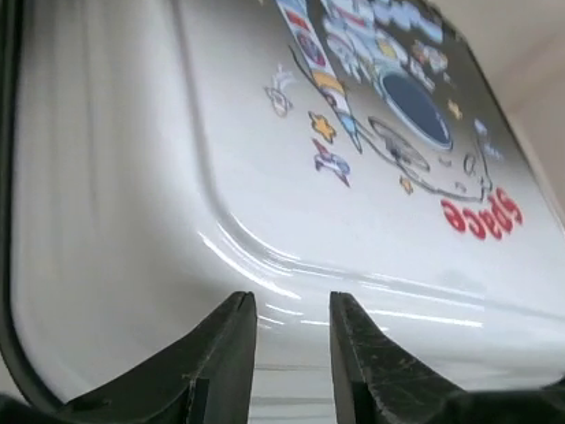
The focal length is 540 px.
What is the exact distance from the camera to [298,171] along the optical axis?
0.223 metres

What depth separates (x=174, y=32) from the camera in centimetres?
22.5

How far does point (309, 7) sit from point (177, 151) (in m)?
0.182

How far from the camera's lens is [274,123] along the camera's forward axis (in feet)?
0.756

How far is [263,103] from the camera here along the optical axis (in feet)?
0.766

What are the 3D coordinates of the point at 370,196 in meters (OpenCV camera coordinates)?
(0.042, -0.008, 0.250)

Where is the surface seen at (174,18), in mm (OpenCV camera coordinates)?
(-45, -81, 230)

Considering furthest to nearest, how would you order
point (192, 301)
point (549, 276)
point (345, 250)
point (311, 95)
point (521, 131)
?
point (521, 131) → point (549, 276) → point (311, 95) → point (345, 250) → point (192, 301)

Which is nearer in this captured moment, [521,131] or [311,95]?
[311,95]

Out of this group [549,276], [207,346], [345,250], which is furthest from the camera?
[549,276]

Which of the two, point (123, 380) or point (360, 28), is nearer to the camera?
point (123, 380)

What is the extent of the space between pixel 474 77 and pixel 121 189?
0.411 m

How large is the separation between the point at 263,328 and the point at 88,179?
0.086 m

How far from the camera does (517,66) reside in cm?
93.5

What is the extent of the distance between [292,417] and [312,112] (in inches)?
5.58

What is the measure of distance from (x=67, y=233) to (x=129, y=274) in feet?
0.128

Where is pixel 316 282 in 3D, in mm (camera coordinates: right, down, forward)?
(13, 25, 191)

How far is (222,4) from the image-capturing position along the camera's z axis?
257 mm

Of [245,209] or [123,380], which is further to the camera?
[245,209]

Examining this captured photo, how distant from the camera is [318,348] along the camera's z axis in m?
0.189

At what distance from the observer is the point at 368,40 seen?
36.3 centimetres

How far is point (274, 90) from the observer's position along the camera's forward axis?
24.6cm

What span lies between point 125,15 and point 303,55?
9.7cm
